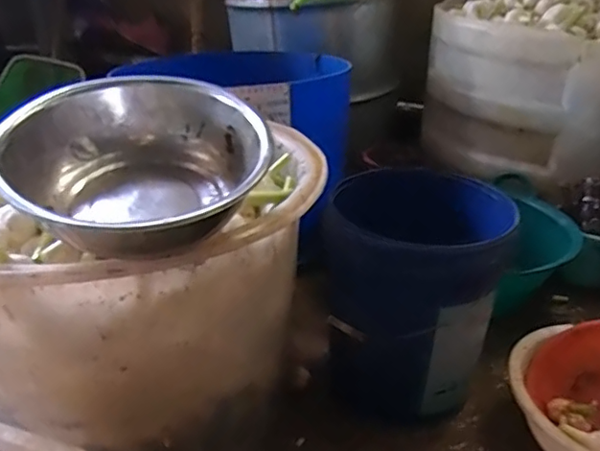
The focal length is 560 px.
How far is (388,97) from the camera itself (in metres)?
1.881

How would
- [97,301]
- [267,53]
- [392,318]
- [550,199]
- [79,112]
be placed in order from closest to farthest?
[97,301] → [79,112] → [392,318] → [550,199] → [267,53]

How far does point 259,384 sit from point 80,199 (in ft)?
1.244

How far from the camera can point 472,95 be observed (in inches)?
59.90

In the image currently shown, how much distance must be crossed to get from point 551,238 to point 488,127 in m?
0.413

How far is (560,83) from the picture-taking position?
4.419 feet

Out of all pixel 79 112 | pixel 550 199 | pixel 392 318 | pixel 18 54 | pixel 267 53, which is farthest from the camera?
pixel 18 54

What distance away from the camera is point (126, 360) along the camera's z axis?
0.703 metres

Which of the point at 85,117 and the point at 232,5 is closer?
the point at 85,117

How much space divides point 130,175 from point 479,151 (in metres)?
1.124

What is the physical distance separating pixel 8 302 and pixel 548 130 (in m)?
1.266

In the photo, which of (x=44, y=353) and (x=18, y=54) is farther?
(x=18, y=54)

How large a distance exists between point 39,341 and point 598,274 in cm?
119.6

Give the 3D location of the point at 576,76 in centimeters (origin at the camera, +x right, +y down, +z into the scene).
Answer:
(65.7, -35.4, 132.5)

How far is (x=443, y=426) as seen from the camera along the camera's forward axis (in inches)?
36.85

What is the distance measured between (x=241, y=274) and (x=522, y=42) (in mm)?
1032

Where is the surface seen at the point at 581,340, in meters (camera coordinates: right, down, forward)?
(0.492, 0.200, 0.974)

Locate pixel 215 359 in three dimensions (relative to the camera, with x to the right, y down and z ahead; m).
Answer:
(-0.115, 0.182, 0.758)

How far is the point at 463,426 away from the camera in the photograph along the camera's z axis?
94.9 centimetres

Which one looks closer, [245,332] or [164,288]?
[164,288]

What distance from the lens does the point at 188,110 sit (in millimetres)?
746

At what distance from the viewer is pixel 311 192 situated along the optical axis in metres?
0.770

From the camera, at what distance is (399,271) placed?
86.5 cm
